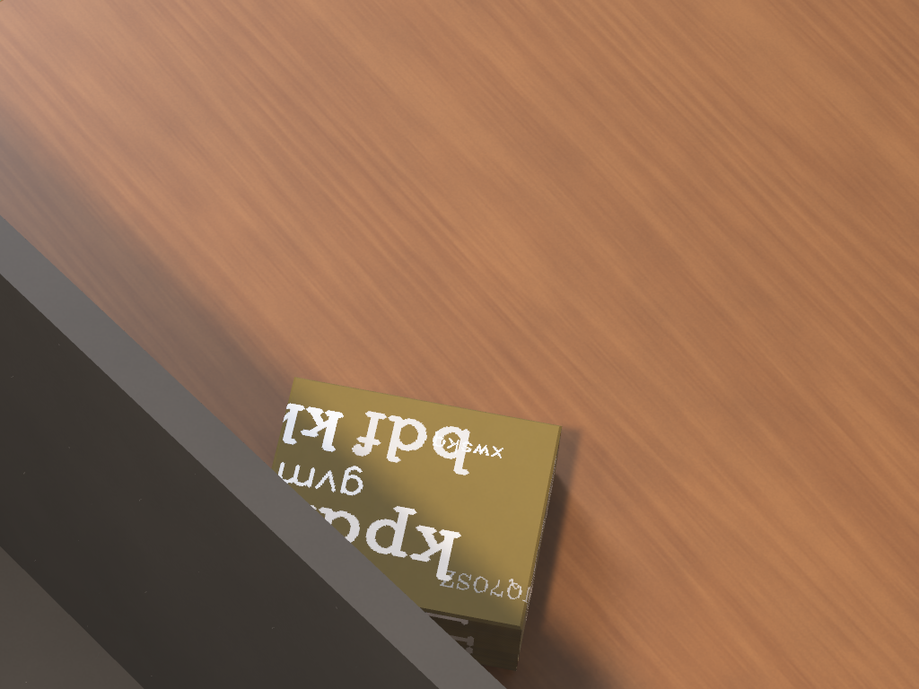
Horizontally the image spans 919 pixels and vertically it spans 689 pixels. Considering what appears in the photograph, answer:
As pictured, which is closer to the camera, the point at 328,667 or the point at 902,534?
the point at 328,667

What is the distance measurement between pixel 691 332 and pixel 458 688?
283 mm

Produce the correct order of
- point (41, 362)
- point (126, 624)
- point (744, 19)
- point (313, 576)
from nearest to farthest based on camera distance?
1. point (313, 576)
2. point (41, 362)
3. point (126, 624)
4. point (744, 19)

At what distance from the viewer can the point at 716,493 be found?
3.337 ft

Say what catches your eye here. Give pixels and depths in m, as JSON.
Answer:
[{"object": "box", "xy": [430, 501], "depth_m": 0.979}]

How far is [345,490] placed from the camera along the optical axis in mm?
979

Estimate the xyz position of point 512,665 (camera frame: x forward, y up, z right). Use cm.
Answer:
(97.8, -9.4, 1.5)

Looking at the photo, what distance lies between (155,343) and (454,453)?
11.0 cm

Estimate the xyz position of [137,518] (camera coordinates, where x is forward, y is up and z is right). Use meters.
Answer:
(0.880, -0.046, -0.085)

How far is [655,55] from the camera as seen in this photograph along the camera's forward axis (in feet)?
3.63

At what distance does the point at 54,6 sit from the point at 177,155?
7.3 centimetres

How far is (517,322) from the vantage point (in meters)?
1.05

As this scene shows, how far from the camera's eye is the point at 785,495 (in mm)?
1018

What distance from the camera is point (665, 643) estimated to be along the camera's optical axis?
98.9 centimetres

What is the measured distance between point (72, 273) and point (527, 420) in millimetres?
159

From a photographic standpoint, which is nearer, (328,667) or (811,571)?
(328,667)

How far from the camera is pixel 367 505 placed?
3.206 feet

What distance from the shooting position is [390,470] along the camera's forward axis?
0.98m
